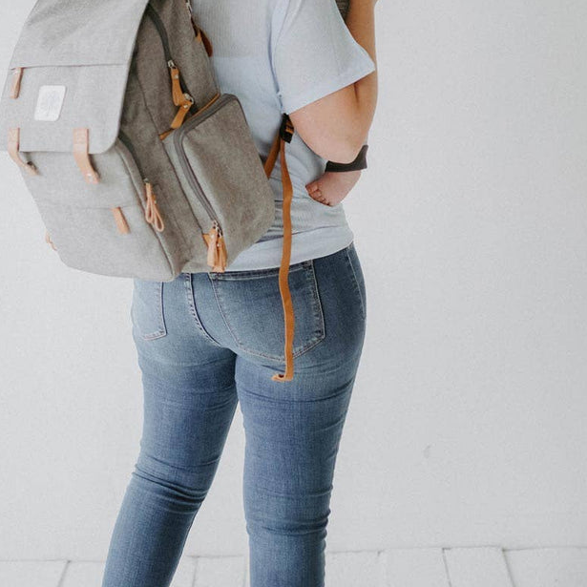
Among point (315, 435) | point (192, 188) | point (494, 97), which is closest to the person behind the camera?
point (192, 188)

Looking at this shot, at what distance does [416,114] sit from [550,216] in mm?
331

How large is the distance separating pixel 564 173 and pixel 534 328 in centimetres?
32

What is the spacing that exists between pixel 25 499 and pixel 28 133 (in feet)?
3.83

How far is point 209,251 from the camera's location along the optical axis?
1062 millimetres

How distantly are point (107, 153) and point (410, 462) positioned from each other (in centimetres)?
120

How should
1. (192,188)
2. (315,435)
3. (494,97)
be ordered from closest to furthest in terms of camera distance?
1. (192,188)
2. (315,435)
3. (494,97)

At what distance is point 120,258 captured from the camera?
1075 millimetres

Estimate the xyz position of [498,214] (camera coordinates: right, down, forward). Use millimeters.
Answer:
(394, -154, 1822)

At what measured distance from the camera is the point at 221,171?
1032mm

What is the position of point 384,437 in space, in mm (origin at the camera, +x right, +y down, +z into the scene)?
(185, 296, 1970)

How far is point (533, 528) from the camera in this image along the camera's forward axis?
79.8 inches

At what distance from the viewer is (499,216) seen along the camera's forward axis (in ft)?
5.98

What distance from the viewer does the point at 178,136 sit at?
100 centimetres

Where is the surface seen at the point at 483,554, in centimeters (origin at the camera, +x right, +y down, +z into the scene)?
(39, 54, 201)

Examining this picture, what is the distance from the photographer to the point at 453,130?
69.4 inches

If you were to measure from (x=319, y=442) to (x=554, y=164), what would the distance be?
845mm

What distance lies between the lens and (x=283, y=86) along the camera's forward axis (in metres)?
1.06

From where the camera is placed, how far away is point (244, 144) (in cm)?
106

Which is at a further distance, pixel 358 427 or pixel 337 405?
pixel 358 427

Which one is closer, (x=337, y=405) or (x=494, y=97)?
(x=337, y=405)

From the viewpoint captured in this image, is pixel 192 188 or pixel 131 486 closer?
pixel 192 188

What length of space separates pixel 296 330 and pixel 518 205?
2.66ft
